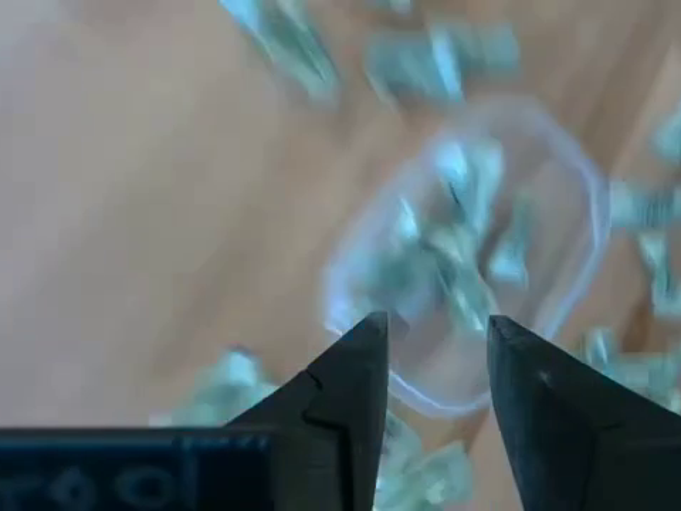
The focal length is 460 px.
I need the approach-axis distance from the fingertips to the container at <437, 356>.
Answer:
Roughly 112 mm.
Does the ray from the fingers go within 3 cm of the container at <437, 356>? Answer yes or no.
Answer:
No.
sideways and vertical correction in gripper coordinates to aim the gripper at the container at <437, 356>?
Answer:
8 mm right, then 74 mm down.
